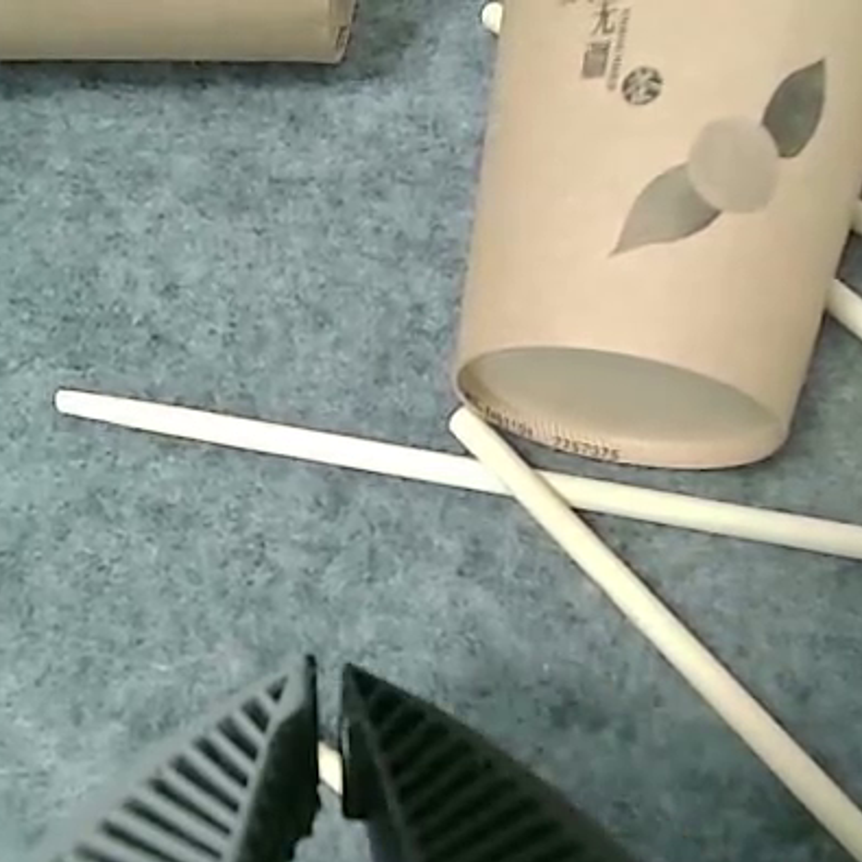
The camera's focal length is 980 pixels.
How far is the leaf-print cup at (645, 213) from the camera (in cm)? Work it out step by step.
Real size ≈ 5.2 cm
Opposite edges: (480, 189), (843, 242)
Size in the image = sqrt((843 - 480)^2 + (242 - 189)^2) = 367 px
Depth = focal length * real size / size in the image = 980 * 5.2 / 367 = 13.9 cm
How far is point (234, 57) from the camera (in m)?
0.204
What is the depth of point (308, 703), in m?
0.118
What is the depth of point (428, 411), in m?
0.180
